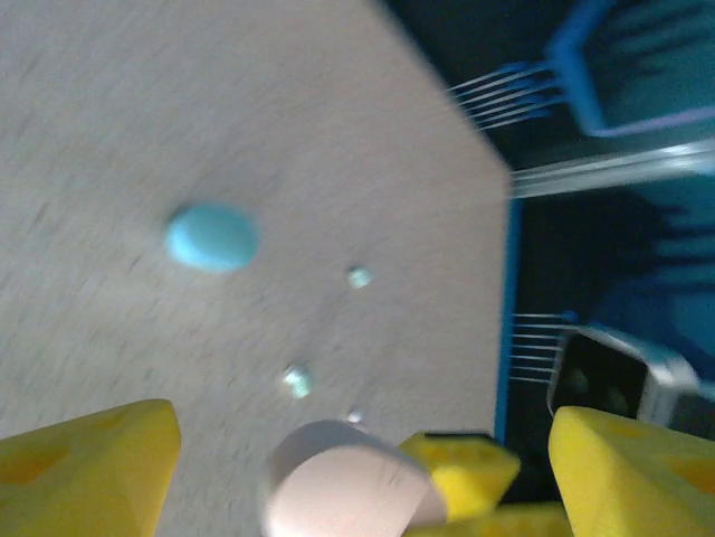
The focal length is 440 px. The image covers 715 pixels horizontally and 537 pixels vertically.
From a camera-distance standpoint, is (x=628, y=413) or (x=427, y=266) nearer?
(x=628, y=413)

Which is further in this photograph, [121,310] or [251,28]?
[251,28]

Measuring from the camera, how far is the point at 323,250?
39.8cm

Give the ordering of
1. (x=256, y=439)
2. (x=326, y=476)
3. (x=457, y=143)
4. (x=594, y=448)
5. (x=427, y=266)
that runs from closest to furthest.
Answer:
(x=594, y=448)
(x=326, y=476)
(x=256, y=439)
(x=427, y=266)
(x=457, y=143)

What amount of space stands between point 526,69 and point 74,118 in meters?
0.548

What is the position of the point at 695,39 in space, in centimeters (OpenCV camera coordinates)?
(39.2, -26.4, 50.0)

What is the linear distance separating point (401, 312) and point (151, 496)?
420 mm

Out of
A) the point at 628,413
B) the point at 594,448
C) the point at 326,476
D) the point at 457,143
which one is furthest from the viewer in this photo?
the point at 457,143

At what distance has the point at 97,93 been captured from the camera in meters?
0.255

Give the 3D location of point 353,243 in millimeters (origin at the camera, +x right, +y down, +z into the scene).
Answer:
(-4, -24, 433)

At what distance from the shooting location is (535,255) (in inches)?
31.03

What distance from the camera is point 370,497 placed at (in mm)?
121

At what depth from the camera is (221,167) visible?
319 millimetres

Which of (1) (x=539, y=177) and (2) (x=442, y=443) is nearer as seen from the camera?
(2) (x=442, y=443)

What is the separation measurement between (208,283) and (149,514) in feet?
0.777

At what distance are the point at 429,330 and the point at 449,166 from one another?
0.232 m

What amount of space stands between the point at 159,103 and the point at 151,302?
131 millimetres

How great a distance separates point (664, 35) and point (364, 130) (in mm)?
375

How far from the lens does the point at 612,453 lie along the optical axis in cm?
6.7

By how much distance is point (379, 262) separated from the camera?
463 mm

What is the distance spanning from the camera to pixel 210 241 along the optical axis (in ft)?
0.919

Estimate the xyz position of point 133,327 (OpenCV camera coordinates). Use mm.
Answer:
(-137, 36, 264)

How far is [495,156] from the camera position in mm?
742
